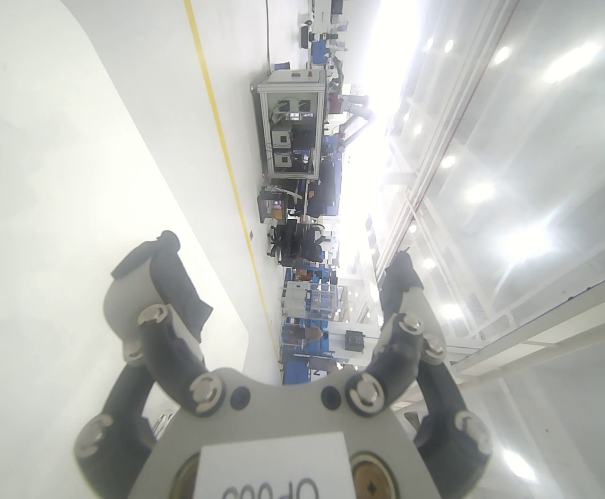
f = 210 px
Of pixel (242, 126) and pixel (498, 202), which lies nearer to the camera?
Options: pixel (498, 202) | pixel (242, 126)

pixel (242, 126)

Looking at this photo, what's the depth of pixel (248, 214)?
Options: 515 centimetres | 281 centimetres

281 centimetres

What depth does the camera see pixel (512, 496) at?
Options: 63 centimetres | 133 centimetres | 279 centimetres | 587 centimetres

279 centimetres

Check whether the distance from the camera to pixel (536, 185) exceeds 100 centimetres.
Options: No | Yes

Yes

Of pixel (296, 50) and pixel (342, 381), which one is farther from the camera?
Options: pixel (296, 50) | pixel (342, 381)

pixel (296, 50)

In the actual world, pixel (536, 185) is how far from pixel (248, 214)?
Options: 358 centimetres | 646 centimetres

358 centimetres

